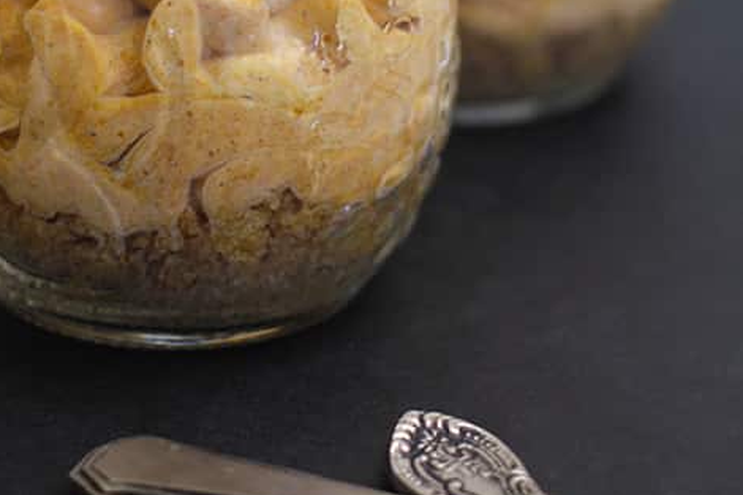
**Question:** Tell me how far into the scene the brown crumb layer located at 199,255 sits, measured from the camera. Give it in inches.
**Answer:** Roughly 17.3 in.

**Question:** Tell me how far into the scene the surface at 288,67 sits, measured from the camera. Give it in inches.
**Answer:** Roughly 16.9 in.

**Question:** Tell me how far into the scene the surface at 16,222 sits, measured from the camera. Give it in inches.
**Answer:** Roughly 17.4 in.

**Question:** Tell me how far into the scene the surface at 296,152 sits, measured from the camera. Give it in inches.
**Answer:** Roughly 17.1 in.

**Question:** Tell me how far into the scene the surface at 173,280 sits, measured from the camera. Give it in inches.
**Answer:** Roughly 17.4 in.

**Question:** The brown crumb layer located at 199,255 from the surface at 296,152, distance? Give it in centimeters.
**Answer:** Roughly 2.1 cm.

